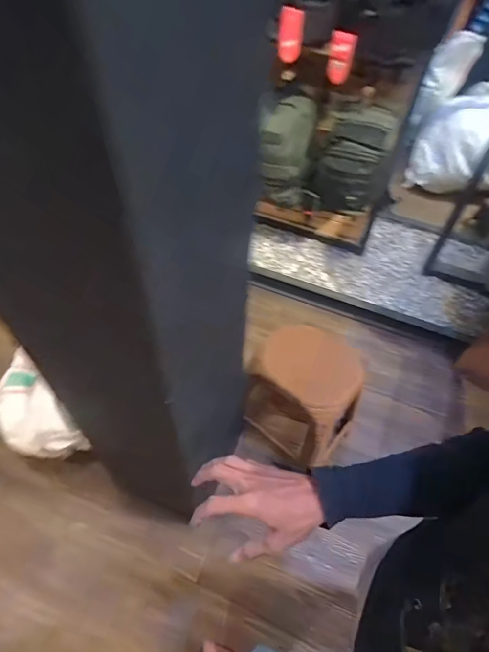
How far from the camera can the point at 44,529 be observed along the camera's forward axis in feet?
4.003

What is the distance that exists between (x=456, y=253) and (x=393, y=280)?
1.651ft

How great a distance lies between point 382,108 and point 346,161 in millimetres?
247

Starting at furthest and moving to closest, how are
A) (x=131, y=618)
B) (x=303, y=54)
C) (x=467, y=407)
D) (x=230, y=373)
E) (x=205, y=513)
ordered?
(x=467, y=407)
(x=303, y=54)
(x=131, y=618)
(x=230, y=373)
(x=205, y=513)

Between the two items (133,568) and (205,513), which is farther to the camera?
(133,568)

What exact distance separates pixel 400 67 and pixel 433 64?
0.866 m

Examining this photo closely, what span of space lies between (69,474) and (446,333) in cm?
162.6

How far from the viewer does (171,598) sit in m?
1.144

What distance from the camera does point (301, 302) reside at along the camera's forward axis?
1.871m

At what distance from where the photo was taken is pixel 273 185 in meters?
1.586

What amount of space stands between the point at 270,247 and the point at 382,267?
1.894 ft

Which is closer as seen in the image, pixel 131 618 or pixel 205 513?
pixel 205 513

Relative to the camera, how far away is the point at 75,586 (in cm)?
114.9

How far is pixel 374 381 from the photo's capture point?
1.692 m

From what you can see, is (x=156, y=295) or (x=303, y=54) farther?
(x=303, y=54)

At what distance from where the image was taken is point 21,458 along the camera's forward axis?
1.388 m

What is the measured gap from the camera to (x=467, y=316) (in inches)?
69.70

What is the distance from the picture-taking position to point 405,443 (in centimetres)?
146.1

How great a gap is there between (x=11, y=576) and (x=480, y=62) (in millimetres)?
3170

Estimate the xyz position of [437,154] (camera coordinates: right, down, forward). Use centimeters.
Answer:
(107.0, -95.1, 212.8)

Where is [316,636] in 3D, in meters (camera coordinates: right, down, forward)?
(0.205, 0.889, 1.099)

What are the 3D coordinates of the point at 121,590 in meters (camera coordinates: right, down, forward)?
(-0.370, 0.793, 1.152)

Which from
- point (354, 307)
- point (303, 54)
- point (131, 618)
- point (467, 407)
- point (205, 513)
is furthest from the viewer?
point (354, 307)
